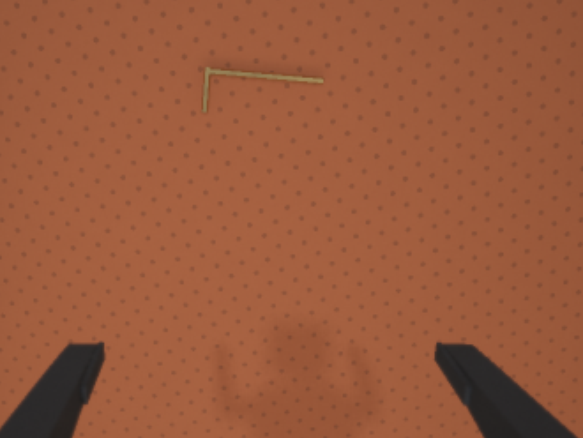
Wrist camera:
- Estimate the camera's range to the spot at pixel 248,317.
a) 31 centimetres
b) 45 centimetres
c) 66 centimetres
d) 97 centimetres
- b) 45 centimetres
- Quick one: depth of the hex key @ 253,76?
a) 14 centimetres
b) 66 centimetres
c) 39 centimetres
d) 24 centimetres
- c) 39 centimetres
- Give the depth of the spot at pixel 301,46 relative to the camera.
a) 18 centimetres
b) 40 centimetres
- b) 40 centimetres
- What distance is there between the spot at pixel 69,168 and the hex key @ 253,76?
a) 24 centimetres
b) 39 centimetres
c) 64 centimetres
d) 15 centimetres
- d) 15 centimetres
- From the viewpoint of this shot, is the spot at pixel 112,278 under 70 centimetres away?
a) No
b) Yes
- b) Yes
